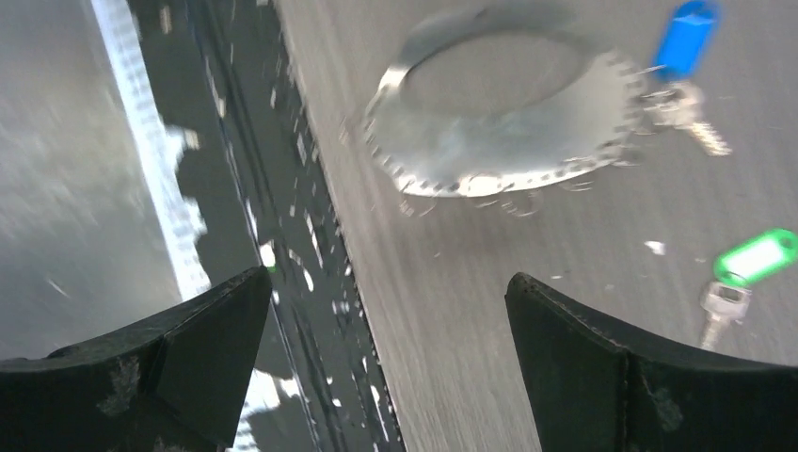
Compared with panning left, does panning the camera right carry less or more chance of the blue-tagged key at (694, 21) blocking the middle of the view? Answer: More.
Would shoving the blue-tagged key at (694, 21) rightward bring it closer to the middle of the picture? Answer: No.
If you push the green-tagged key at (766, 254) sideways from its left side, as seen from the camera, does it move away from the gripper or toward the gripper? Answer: Away from the gripper.
